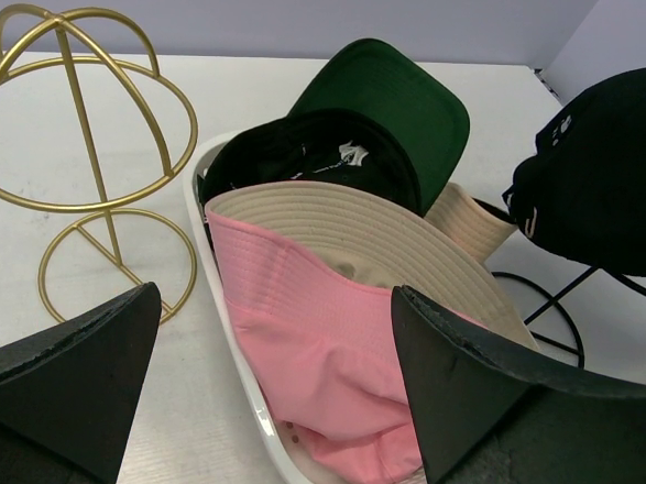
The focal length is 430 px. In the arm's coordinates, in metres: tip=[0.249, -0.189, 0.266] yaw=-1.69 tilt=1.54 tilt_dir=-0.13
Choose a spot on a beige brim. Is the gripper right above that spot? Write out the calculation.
Beige brim: pixel (356, 229)
Spot straight below the gripper: (222, 448)
Error right in the picture: about 0.091 m
Error up in the picture: about 0.163 m
Picture right, in the arm's axes = (cos(yaw), sin(yaw)) = (cos(-1.69), sin(-1.69)) = (-0.119, -0.993)
Picture up, in the arm's axes = (-sin(yaw), cos(yaw)) = (0.993, -0.119)
Move = error right * picture right + error up * picture up = 0.091 * (-0.119, -0.993) + 0.163 * (0.993, -0.119) = (0.151, -0.110) m
New position = tip + move = (0.249, -0.189) + (0.151, -0.110) = (0.400, -0.299) m
Distance to move = sqrt(0.151^2 + (-0.110)^2) = 0.187 m
Lined up (within 0.02 m)? 0.187 >= 0.02, so no
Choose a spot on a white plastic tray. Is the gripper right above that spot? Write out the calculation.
White plastic tray: pixel (285, 451)
Spot straight below the gripper: (222, 448)
Error right in the picture: about 0.035 m
Error up in the picture: about -0.017 m
Picture right, in the arm's axes = (cos(yaw), sin(yaw)) = (cos(-1.69), sin(-1.69)) = (-0.119, -0.993)
Picture up, in the arm's axes = (-sin(yaw), cos(yaw)) = (0.993, -0.119)
Move = error right * picture right + error up * picture up = 0.035 * (-0.119, -0.993) + (-0.017) * (0.993, -0.119) = (-0.021, -0.033) m
New position = tip + move = (0.249, -0.189) + (-0.021, -0.033) = (0.228, -0.222) m
Distance to move = sqrt((-0.021)^2 + (-0.033)^2) = 0.039 m
Lined up (within 0.02 m)? 0.039 >= 0.02, so no
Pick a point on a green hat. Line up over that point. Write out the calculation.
Green hat: pixel (371, 80)
Spot straight below the gripper: (222, 448)
Error right in the picture: about 0.100 m
Error up in the picture: about 0.308 m
Picture right, in the arm's axes = (cos(yaw), sin(yaw)) = (cos(-1.69), sin(-1.69)) = (-0.119, -0.993)
Picture up, in the arm's axes = (-sin(yaw), cos(yaw)) = (0.993, -0.119)
Move = error right * picture right + error up * picture up = 0.100 * (-0.119, -0.993) + 0.308 * (0.993, -0.119) = (0.294, -0.136) m
New position = tip + move = (0.249, -0.189) + (0.294, -0.136) = (0.543, -0.325) m
Distance to move = sqrt(0.294^2 + (-0.136)^2) = 0.324 m
Lined up already (within 0.02 m)? 0.324 >= 0.02, so no
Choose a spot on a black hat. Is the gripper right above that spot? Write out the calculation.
Black hat: pixel (339, 146)
Spot straight below the gripper: (222, 448)
Error right in the picture: about 0.087 m
Error up in the picture: about 0.285 m
Picture right, in the arm's axes = (cos(yaw), sin(yaw)) = (cos(-1.69), sin(-1.69)) = (-0.119, -0.993)
Picture up, in the arm's axes = (-sin(yaw), cos(yaw)) = (0.993, -0.119)
Move = error right * picture right + error up * picture up = 0.087 * (-0.119, -0.993) + 0.285 * (0.993, -0.119) = (0.273, -0.120) m
New position = tip + move = (0.249, -0.189) + (0.273, -0.120) = (0.522, -0.309) m
Distance to move = sqrt(0.273^2 + (-0.120)^2) = 0.298 m
Lined up (within 0.02 m)? 0.298 >= 0.02, so no
